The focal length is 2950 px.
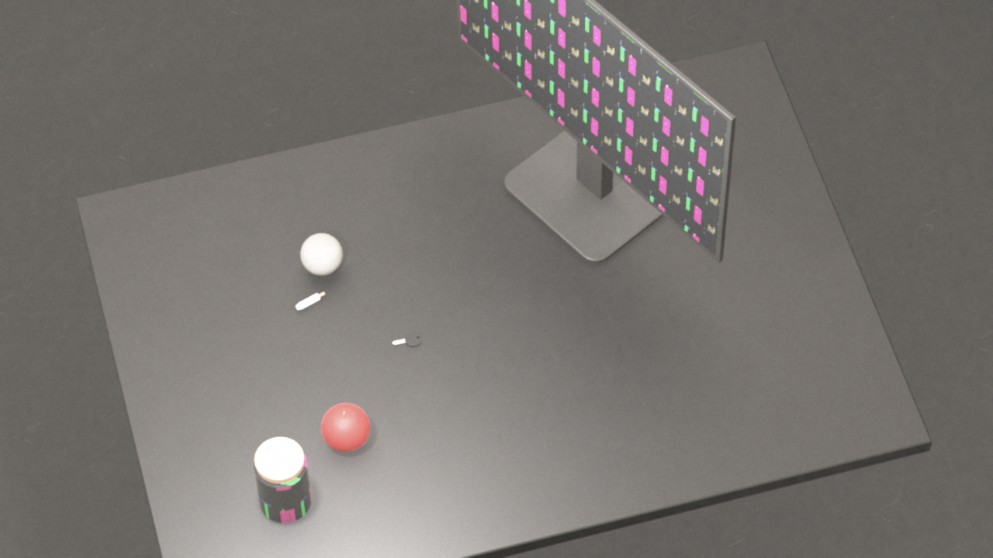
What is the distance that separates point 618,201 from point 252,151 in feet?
4.427

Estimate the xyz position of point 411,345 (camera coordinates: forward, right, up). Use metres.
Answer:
(4.415, -0.127, -0.099)

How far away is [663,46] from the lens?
19.177ft

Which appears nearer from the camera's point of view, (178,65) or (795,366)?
(795,366)

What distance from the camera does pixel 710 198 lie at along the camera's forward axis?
13.893 ft

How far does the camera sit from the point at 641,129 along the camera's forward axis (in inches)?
168.22

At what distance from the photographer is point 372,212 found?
4.553m

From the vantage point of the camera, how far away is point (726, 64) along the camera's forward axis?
185.16 inches

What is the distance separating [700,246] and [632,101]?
0.258 m

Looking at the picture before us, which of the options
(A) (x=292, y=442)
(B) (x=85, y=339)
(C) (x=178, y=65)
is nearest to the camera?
(A) (x=292, y=442)

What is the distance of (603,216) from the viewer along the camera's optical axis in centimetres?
453.2

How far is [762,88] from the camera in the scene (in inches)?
184.08

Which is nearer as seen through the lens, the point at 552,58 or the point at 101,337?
the point at 552,58

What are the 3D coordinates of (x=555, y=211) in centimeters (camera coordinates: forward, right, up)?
(453.8, 9.1, 10.3)

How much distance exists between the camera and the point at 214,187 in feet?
15.039

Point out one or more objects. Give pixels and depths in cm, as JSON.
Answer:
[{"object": "monitor", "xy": [610, 124], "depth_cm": 434.1}, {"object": "key", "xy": [410, 339], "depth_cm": 442.1}]

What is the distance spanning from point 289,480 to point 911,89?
206.9 cm

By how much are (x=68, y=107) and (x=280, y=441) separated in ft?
5.836
